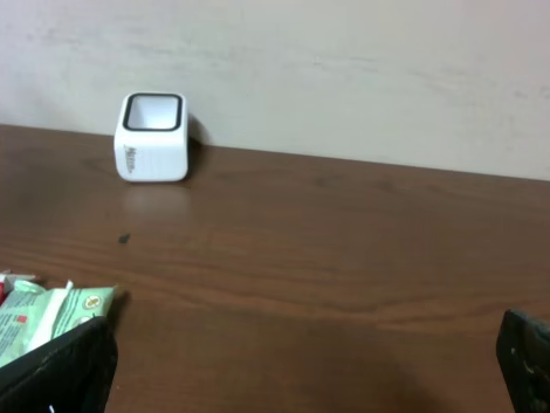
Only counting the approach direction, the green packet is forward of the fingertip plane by 14.1 cm.
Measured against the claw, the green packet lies left.
